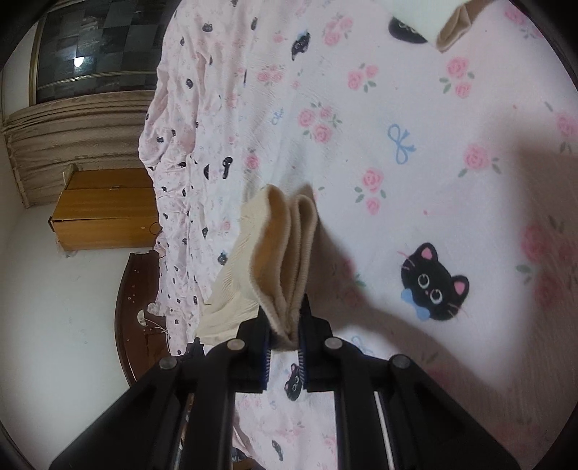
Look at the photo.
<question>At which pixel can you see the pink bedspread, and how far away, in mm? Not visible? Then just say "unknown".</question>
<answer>column 415, row 108, 64 mm</answer>
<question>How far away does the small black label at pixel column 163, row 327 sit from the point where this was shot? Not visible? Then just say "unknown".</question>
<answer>unknown</answer>
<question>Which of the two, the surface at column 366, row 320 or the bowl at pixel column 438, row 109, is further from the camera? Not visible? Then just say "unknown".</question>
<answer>unknown</answer>
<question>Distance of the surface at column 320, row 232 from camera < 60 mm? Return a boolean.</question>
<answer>False</answer>
